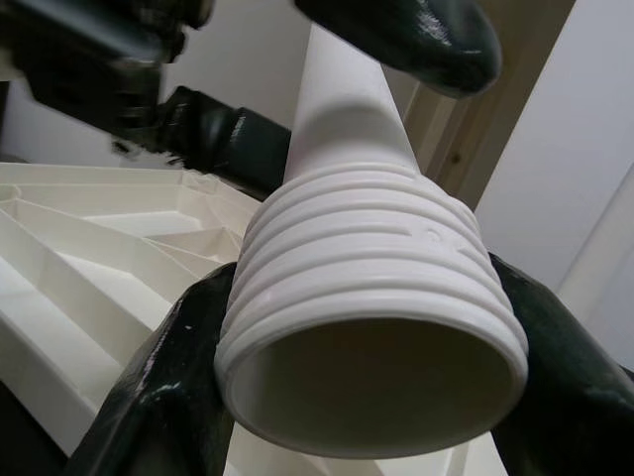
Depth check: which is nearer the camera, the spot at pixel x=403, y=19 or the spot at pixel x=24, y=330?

the spot at pixel x=403, y=19

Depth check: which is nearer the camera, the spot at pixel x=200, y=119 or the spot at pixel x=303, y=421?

the spot at pixel x=303, y=421

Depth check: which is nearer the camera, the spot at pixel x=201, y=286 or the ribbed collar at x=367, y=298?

the ribbed collar at x=367, y=298

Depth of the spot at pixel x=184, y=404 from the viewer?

0.056 m

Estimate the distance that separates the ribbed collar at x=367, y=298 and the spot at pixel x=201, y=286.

0.035 m

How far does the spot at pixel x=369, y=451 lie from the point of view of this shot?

0.072 m

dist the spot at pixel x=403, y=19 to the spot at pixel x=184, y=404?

0.065 m

